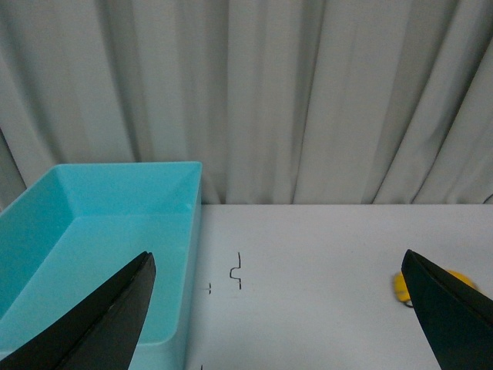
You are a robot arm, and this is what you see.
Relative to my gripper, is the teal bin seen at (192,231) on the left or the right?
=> left
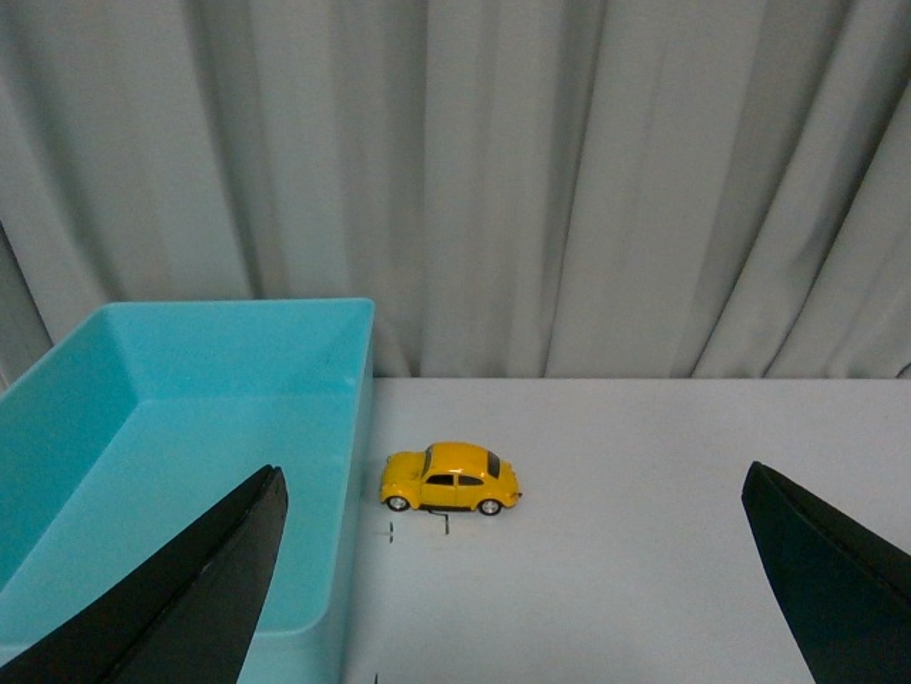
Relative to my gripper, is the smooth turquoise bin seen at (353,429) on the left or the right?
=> left
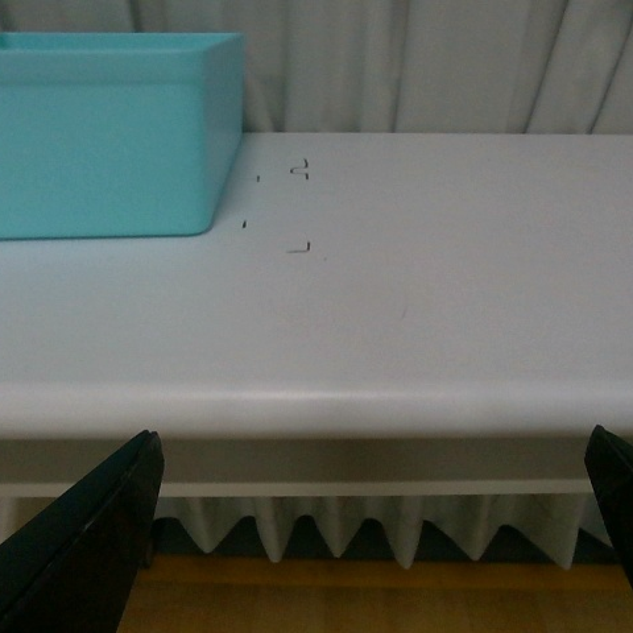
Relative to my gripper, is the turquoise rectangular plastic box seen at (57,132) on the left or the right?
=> left
